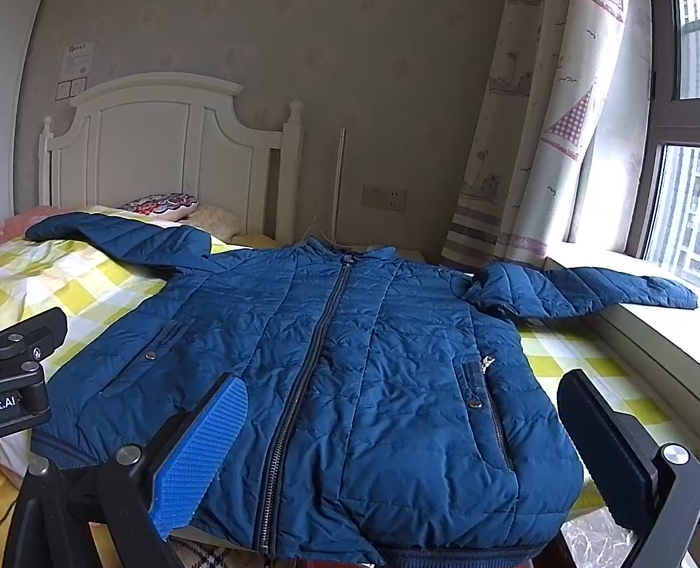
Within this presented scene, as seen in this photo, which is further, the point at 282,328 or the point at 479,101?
the point at 479,101

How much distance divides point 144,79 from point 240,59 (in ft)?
1.543

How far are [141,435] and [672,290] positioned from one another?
0.793 meters

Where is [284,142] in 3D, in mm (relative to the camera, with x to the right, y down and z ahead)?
(-267, -545, 1372)

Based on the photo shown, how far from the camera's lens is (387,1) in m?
1.184

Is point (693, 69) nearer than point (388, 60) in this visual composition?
Yes

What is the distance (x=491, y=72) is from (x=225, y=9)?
115.8 cm

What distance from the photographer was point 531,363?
453mm

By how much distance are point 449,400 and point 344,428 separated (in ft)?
0.367

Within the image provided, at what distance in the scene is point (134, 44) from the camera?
1.298m

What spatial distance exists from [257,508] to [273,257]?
0.545 m

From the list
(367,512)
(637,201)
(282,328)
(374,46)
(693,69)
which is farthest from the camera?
(374,46)

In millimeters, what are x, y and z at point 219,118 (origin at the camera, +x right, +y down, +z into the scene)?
(-557, -667, 1368)

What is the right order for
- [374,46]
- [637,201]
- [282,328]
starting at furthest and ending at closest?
[374,46], [637,201], [282,328]

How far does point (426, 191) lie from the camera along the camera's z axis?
145.1 cm

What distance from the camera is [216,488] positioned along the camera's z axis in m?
0.233

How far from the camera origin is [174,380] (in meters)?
0.319

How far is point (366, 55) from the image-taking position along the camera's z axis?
127.8 cm

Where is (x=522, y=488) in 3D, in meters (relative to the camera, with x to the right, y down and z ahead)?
(0.127, 0.161, 0.234)

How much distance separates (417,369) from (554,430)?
15.6cm

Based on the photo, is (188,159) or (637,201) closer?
(637,201)

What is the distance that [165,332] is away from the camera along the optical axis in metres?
0.411

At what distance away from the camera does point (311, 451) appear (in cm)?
26.1
